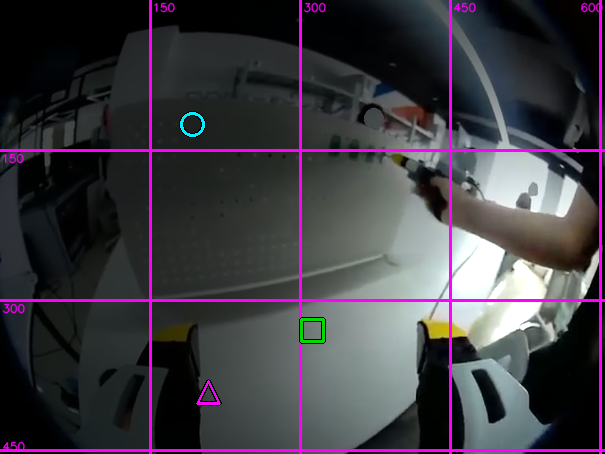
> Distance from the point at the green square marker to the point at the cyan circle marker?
Around 405mm.
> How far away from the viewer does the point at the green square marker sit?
Around 350mm.
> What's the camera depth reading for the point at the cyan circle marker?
Around 227mm.
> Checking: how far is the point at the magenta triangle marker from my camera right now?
Around 200mm.
